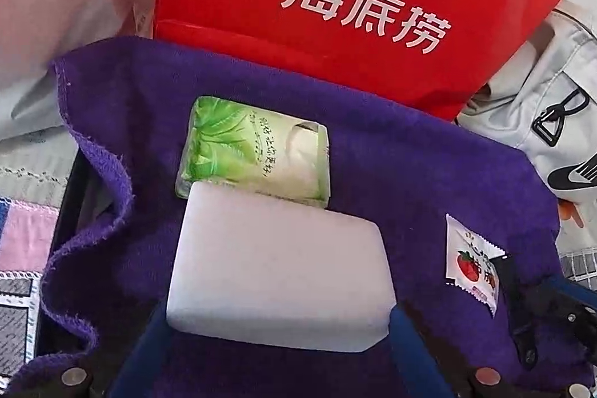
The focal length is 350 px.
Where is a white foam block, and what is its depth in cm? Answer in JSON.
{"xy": [265, 271], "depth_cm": 11.4}
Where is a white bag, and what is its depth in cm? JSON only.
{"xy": [560, 104], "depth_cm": 22.1}
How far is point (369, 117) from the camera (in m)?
0.21
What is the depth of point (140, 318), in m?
0.10
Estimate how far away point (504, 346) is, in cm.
19.8
